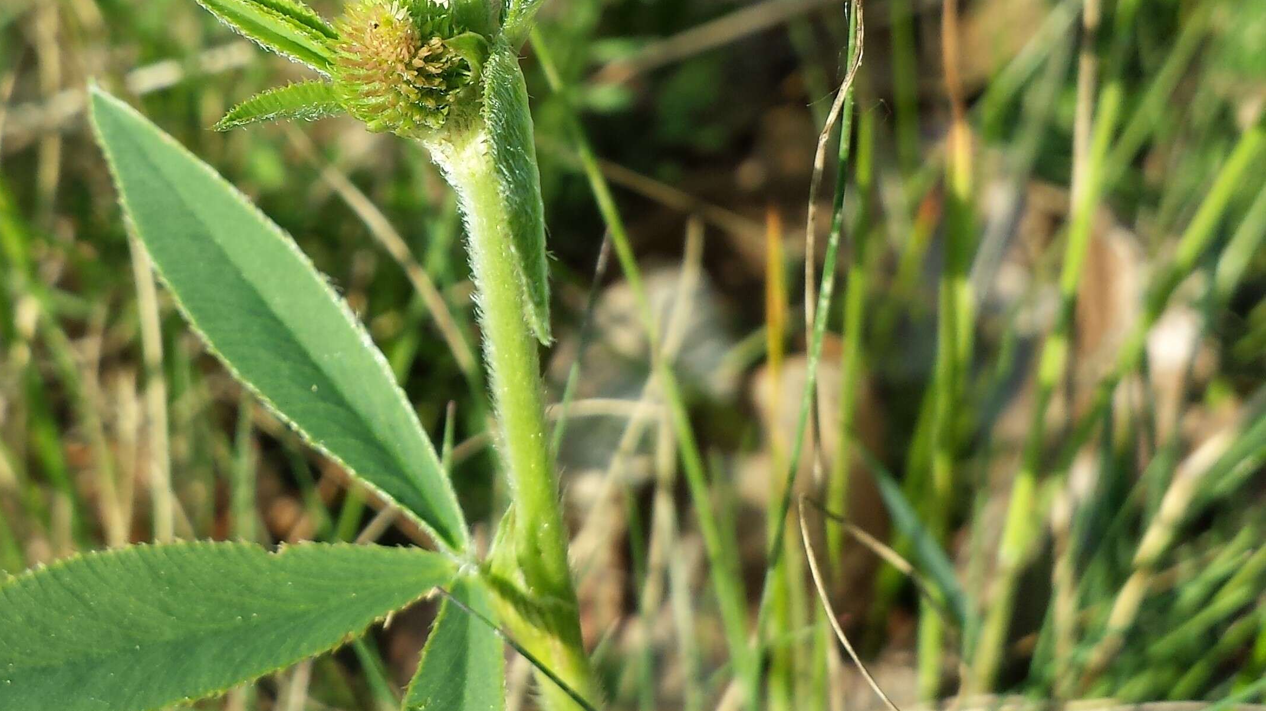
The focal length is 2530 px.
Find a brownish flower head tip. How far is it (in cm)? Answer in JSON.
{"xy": [400, 65], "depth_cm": 17.2}
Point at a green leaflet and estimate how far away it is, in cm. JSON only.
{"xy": [118, 637], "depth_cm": 19.3}
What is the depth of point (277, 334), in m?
0.21
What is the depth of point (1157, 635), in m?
0.27
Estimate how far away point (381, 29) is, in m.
0.17
